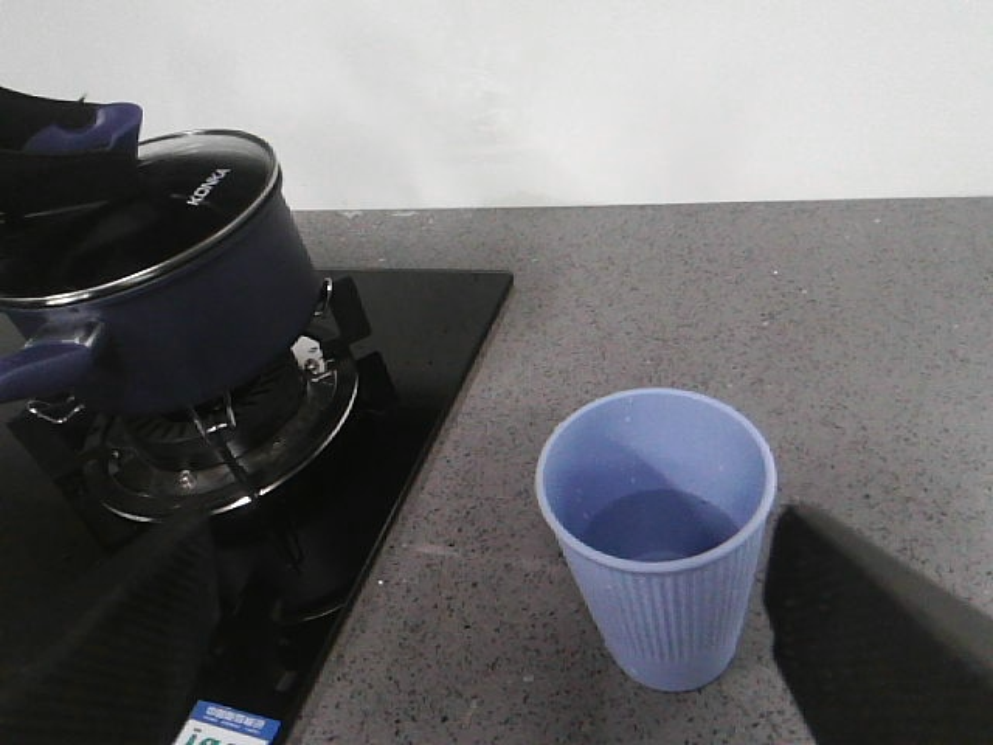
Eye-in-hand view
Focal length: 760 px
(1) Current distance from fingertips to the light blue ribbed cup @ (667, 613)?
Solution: around 16.4 centimeters
